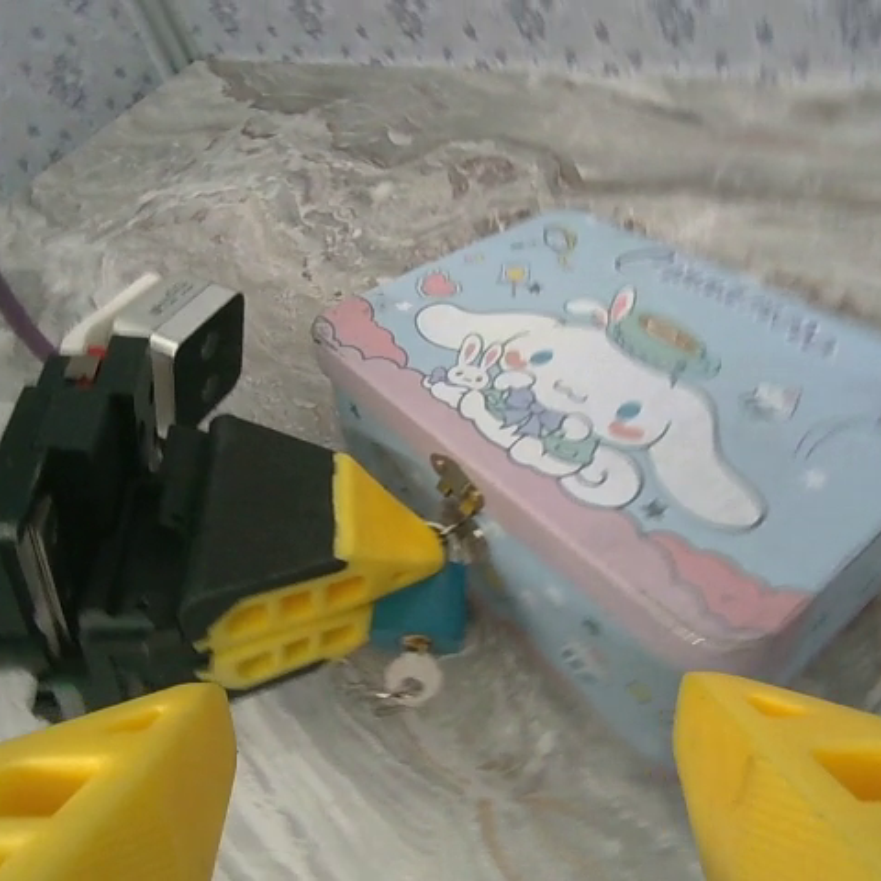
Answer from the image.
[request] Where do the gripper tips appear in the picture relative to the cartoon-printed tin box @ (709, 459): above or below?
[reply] In the picture, the gripper tips are below the cartoon-printed tin box @ (709, 459).
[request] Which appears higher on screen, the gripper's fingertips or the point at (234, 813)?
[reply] In the photo, the gripper's fingertips appear higher than the point at (234, 813).
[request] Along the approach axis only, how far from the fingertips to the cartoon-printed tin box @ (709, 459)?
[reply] Something like 10.3 cm.
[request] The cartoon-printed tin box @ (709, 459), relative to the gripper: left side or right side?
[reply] Right, I think.
